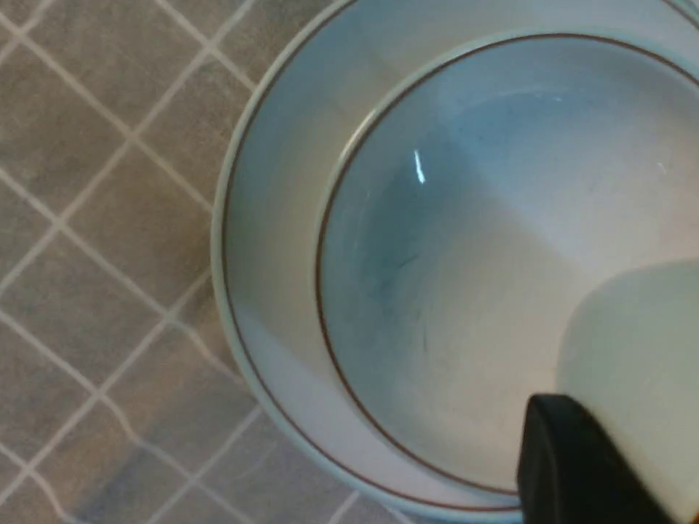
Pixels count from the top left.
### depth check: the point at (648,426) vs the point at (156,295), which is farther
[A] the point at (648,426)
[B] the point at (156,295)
B

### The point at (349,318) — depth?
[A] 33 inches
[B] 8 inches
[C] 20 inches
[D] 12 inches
B

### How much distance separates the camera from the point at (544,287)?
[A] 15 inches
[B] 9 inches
B

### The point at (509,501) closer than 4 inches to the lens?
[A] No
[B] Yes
A

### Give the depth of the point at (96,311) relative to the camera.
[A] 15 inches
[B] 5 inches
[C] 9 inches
C

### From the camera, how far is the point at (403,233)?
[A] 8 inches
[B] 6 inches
A

